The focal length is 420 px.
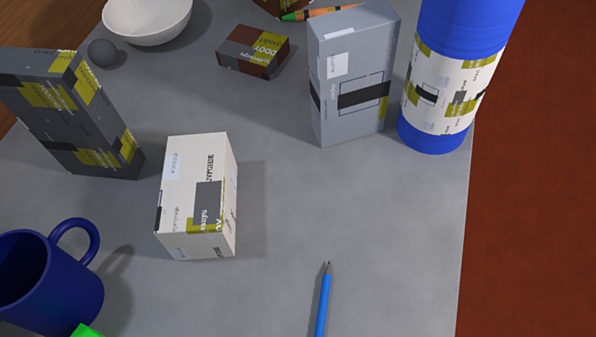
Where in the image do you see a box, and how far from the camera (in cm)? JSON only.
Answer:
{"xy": [197, 197], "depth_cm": 42.8}

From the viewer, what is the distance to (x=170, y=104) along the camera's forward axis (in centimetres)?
60.0

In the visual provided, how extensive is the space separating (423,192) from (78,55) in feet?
1.295

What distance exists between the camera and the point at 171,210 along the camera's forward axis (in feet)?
1.382

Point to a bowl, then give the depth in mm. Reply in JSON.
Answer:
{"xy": [146, 20], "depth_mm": 704}

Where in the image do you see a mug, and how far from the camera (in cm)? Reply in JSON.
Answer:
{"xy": [58, 286], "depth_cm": 37.6}

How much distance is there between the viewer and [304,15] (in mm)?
671

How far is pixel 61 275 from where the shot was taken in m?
0.378

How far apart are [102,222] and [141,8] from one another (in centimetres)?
38.8

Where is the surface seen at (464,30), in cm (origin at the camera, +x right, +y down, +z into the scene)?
(14.7, -12.2, 37.1)

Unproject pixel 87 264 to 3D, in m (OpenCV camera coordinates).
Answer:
(-0.223, 0.102, 0.447)

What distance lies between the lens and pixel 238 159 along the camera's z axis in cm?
54.1

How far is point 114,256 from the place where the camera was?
0.477 meters

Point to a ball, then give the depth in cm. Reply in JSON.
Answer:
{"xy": [102, 53], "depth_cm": 62.0}

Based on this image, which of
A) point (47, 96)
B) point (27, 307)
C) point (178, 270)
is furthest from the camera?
point (178, 270)

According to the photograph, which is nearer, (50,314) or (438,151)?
(50,314)

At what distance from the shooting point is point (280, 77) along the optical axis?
617 millimetres

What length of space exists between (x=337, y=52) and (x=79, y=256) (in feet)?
1.195

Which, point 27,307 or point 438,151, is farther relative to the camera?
point 438,151

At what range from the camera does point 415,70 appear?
0.446 m

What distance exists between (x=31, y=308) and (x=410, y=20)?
62.2cm
